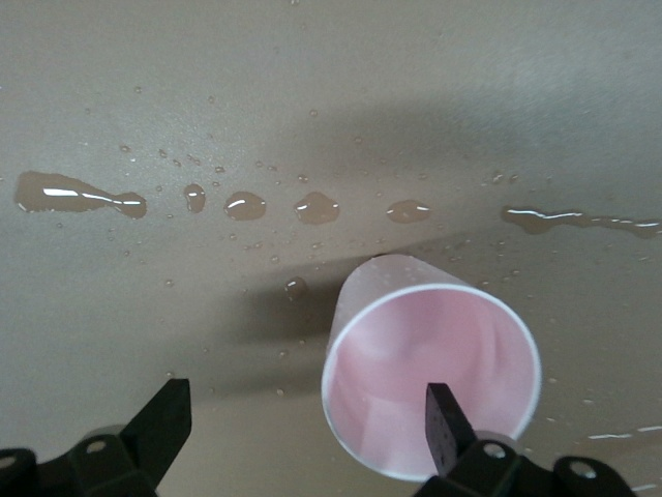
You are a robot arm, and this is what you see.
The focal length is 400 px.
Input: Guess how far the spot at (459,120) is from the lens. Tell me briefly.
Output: About 7.8 in from the camera.
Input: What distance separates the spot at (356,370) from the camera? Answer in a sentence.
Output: That's 8.0 in.
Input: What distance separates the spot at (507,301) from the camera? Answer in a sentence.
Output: It's about 8.7 in away.
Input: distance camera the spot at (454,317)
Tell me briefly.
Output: Roughly 8.1 in from the viewpoint.
